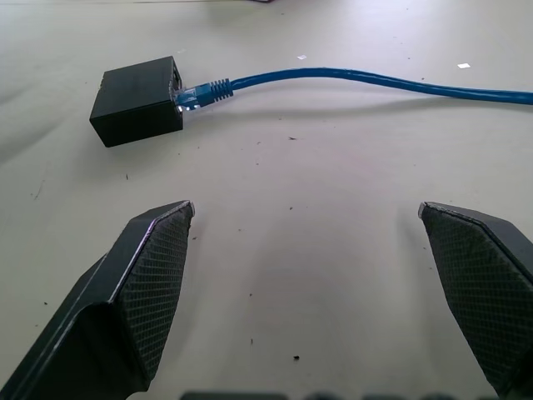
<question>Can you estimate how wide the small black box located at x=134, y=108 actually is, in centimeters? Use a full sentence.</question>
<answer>The breadth of the small black box located at x=134, y=108 is about 4.1 cm.</answer>
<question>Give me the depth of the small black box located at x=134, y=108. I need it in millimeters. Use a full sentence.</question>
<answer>The small black box located at x=134, y=108 lies at roughly 155 mm from the camera.</answer>
